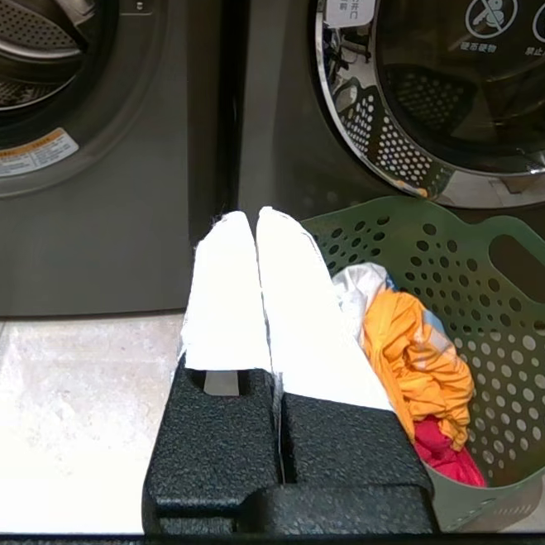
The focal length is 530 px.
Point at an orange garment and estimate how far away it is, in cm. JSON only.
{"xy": [418, 365], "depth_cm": 73.2}
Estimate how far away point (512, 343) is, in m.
0.68
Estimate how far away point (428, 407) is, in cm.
73.7
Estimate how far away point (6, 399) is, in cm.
82.6
